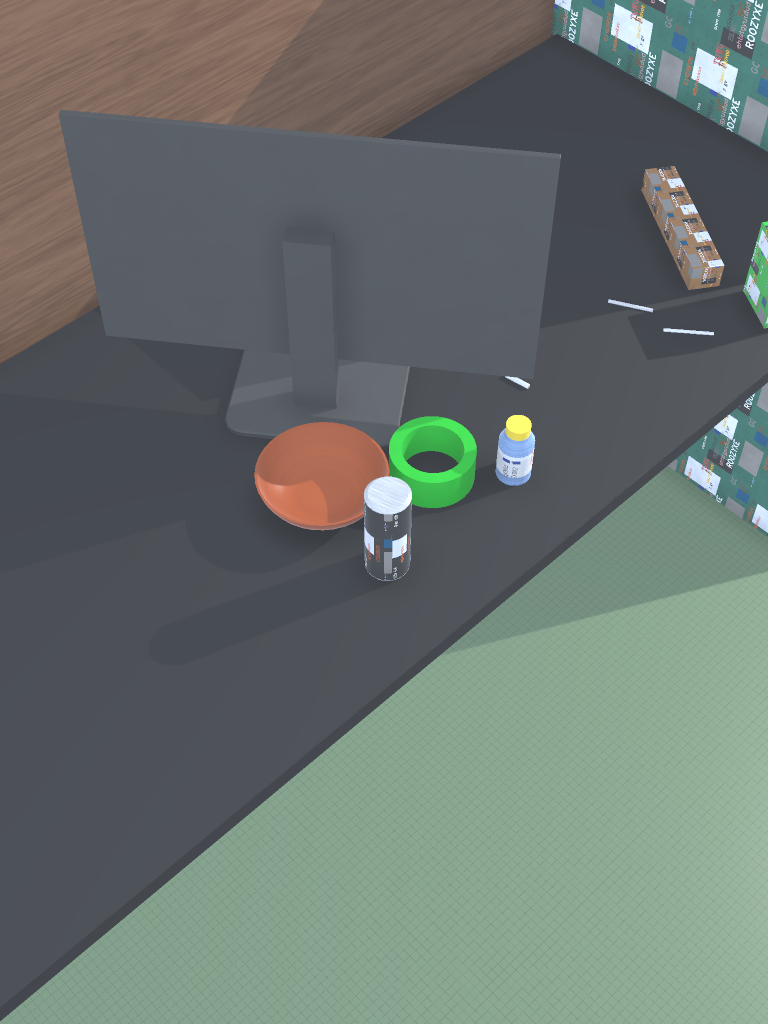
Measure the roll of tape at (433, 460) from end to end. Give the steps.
Physical span ≈ 11.6 cm
Opposite edges: (433, 416), (433, 507)
Apparent span = 507 - 416 = 91 px
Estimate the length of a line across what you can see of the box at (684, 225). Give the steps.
Physical span ≈ 5.6 cm
Opposite edges: (663, 236), (700, 218)
Apparent span = √((700 - 663)² + (236 - 218)²) = 41 px
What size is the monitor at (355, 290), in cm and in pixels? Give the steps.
Physical span ≈ 53.7 cm
Opposite edges: (92, 268), (541, 307)
Apparent span = √((541 - 92)² + (307 - 268)²) = 451 px
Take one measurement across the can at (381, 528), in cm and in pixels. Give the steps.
Physical span ≈ 5.1 cm
Opposite edges: (364, 528), (410, 528)
Apparent span = 410 - 364 = 46 px
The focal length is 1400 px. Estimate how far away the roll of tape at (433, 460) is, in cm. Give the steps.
Depth = focal length × physical span / apparent span = 1400 × 11.6 / 91 = 178.5 cm
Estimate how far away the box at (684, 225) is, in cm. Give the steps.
Depth = focal length × physical span / apparent span = 1400 × 5.6 / 41 = 191.2 cm
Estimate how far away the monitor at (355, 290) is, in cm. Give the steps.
Depth = focal length × physical span / apparent span = 1400 × 53.7 / 451 = 166.7 cm
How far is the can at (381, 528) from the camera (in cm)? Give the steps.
Depth = focal length × physical span / apparent span = 1400 × 5.1 / 46 = 155.2 cm
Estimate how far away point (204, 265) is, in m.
1.66
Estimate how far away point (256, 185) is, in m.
1.55
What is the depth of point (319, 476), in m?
1.72
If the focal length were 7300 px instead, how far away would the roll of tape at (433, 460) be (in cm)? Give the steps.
Depth = focal length × physical span / apparent span = 7300 × 11.6 / 91 = 930.5 cm
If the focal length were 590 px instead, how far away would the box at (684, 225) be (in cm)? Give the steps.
Depth = focal length × physical span / apparent span = 590 × 5.6 / 41 = 80.6 cm
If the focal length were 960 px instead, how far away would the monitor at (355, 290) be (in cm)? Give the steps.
Depth = focal length × physical span / apparent span = 960 × 53.7 / 451 = 114.3 cm
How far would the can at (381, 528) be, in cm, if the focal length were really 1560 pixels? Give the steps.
Depth = focal length × physical span / apparent span = 1560 × 5.1 / 46 = 173.0 cm
